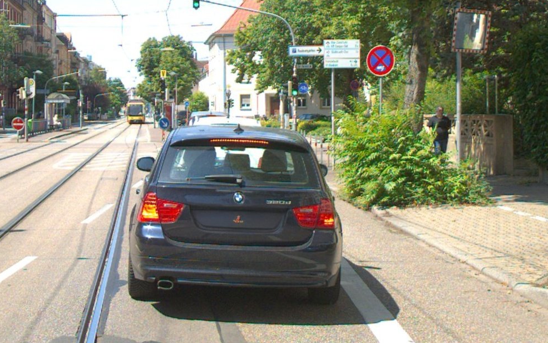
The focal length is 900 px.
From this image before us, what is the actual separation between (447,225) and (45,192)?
322 inches

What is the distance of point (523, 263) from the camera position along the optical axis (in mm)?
10036

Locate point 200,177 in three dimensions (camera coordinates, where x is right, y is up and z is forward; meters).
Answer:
(-0.56, -0.05, 6.86)

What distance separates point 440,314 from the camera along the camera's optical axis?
762 centimetres

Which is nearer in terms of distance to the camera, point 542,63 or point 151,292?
point 151,292

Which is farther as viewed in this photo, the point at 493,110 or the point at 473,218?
the point at 493,110

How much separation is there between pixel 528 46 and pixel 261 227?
13306 mm

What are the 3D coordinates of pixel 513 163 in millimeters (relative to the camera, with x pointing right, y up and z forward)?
(5697, 194, 21984)

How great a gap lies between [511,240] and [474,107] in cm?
1338

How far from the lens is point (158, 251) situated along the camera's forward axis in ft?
21.8

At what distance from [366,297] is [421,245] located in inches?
154

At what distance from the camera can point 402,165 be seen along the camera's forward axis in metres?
16.3

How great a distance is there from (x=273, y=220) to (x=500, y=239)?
586cm

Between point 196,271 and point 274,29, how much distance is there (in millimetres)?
52111

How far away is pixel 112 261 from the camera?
9.58m

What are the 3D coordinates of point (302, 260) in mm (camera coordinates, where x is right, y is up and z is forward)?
(209, -629, 6757)

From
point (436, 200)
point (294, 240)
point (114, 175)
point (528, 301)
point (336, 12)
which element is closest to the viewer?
point (294, 240)

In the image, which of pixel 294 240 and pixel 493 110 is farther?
pixel 493 110

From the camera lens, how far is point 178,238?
677 cm

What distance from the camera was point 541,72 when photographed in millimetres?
18340

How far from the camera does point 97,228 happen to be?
12.1 metres

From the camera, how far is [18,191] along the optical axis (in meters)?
17.9

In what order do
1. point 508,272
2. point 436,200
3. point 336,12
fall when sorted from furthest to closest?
1. point 336,12
2. point 436,200
3. point 508,272
